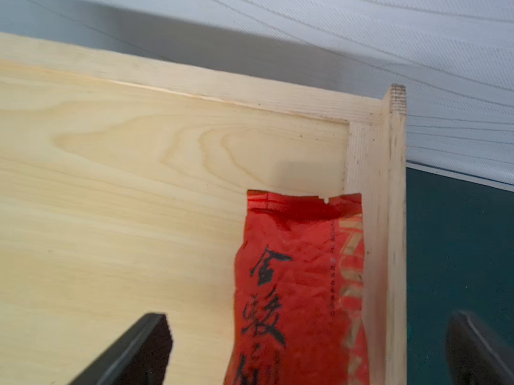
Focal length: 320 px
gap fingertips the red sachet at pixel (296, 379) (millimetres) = 29
